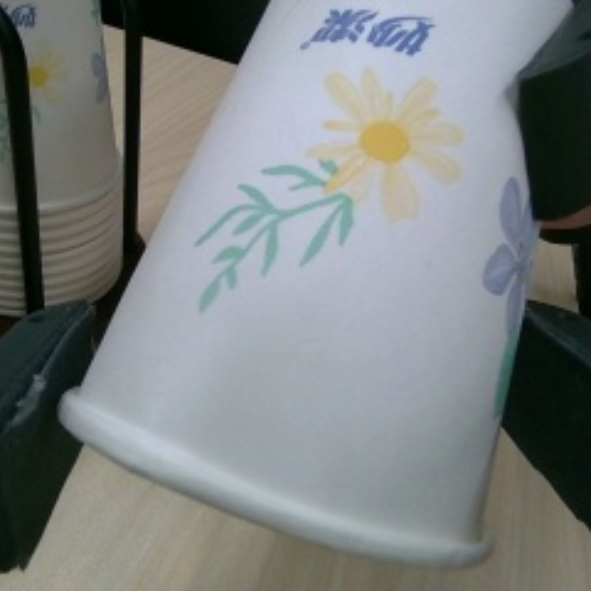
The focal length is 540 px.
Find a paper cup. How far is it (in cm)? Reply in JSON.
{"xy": [296, 382], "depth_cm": 6.2}
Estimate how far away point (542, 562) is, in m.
0.183
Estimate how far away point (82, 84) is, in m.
0.172
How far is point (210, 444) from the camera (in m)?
0.062
